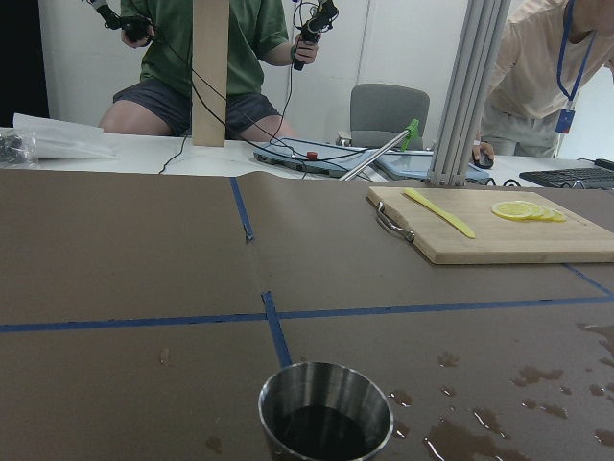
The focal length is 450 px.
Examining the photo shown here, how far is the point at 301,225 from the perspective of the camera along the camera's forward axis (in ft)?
1.968

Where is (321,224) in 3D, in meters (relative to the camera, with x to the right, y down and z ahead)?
(0.020, -0.012, 0.611)

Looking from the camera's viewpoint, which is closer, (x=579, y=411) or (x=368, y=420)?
(x=368, y=420)

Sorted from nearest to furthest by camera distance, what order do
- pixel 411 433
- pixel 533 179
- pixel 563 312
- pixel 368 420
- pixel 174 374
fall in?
pixel 368 420 < pixel 411 433 < pixel 174 374 < pixel 563 312 < pixel 533 179

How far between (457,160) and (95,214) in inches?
23.64

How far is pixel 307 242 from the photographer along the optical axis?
21.75 inches

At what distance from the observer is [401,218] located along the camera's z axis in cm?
62.4

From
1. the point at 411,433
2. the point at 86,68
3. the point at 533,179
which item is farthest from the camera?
the point at 86,68

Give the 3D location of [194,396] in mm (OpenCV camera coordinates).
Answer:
(-78, 113, 309)

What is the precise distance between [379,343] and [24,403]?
0.867 feet

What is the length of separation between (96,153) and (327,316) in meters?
0.896

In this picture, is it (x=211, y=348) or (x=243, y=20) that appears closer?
(x=211, y=348)

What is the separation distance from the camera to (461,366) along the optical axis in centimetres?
36.9

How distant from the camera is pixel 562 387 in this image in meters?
0.359

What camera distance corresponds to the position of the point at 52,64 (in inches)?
87.19

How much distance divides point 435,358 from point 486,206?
1.313 ft

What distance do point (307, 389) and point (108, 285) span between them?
304mm

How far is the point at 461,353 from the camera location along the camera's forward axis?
0.385 meters

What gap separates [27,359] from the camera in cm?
32.2

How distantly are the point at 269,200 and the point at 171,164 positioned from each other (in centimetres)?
54.5

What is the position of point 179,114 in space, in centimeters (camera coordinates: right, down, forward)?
(-43.7, -40.5, 152.9)

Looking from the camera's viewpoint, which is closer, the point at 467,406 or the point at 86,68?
the point at 467,406

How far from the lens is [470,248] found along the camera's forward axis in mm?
550
